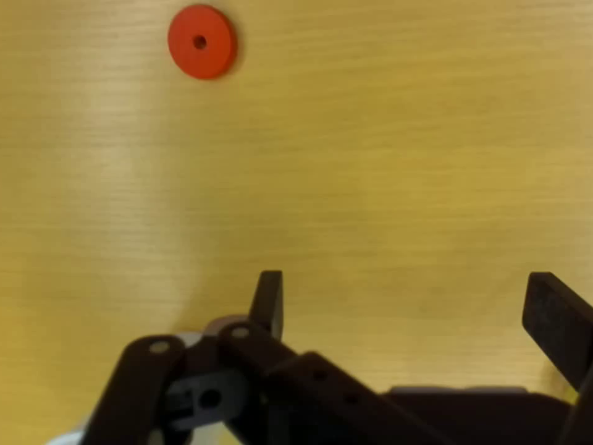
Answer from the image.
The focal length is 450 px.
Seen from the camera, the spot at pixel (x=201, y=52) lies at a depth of 24.7cm.
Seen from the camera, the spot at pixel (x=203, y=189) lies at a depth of 28.4cm.
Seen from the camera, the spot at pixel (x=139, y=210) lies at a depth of 29.6cm.
